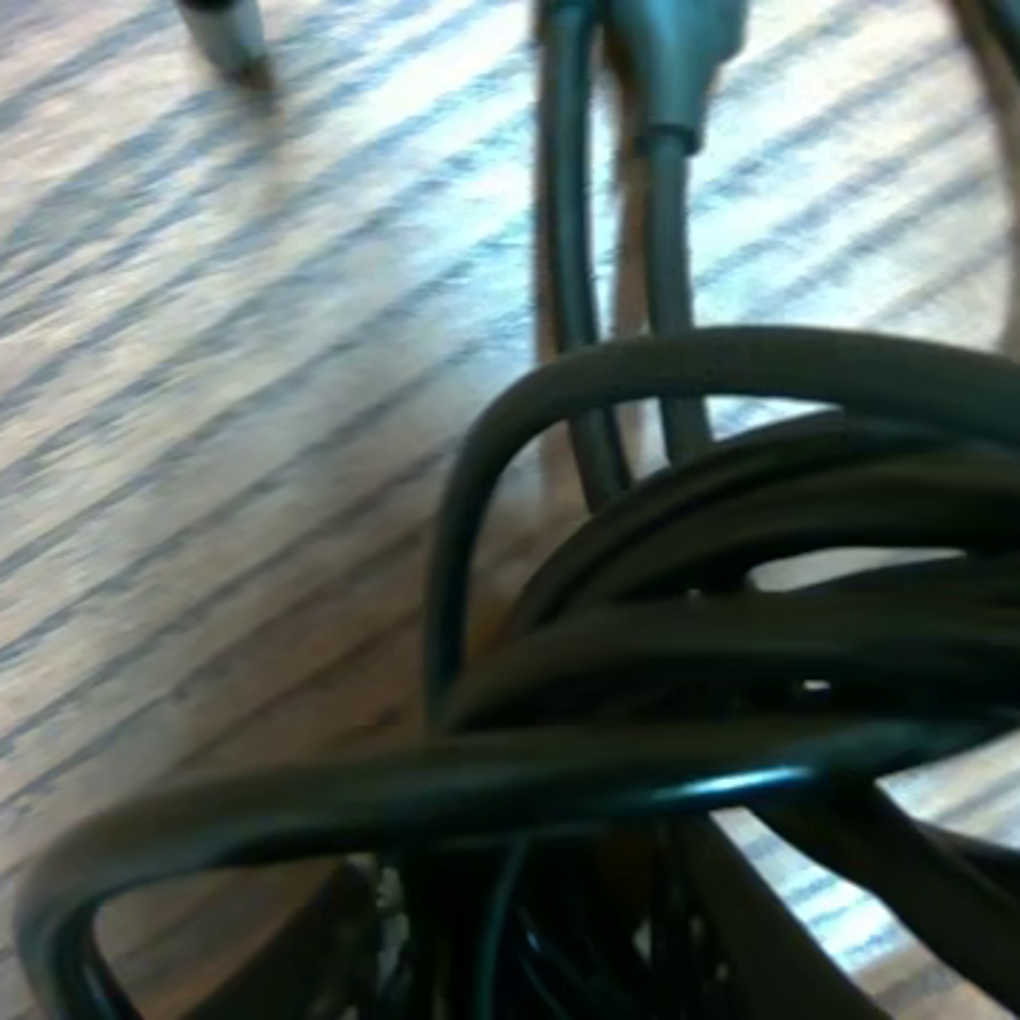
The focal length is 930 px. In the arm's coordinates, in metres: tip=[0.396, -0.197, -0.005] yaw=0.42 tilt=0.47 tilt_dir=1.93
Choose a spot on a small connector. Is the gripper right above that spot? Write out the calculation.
Small connector: at (667, 69)
Going straight down, the gripper lands at: (551, 838)
Offset right in the image: about 0.010 m
Offset up in the image: about 0.080 m
Image right, in the arm's axes = (cos(yaw), sin(yaw)) = (cos(0.42), sin(0.42)) = (0.913, 0.408)
Image up, in the arm's axes = (-sin(yaw), cos(yaw)) = (-0.408, 0.913)
Move = offset right * image right + offset up * image up = 0.010 * (0.913, 0.408) + 0.080 * (-0.408, 0.913) = (-0.024, 0.077) m
New position = tip + move = (0.396, -0.197) + (-0.024, 0.077) = (0.372, -0.120) m
Distance to move = sqrt((-0.024)^2 + 0.077^2) = 0.081 m
Lined up (within 0.02 m)? 0.081 >= 0.02, so no
